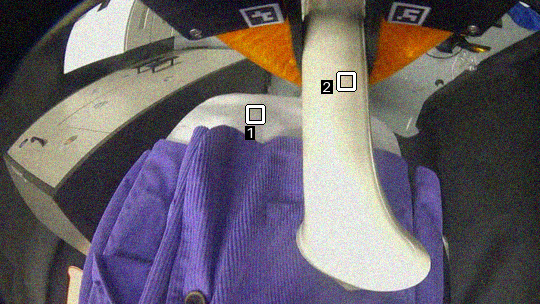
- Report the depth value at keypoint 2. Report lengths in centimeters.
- 10.1 centimetres
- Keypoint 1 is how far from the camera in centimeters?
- 30.9 centimetres
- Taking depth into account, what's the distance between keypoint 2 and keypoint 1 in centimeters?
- 21.6 centimetres
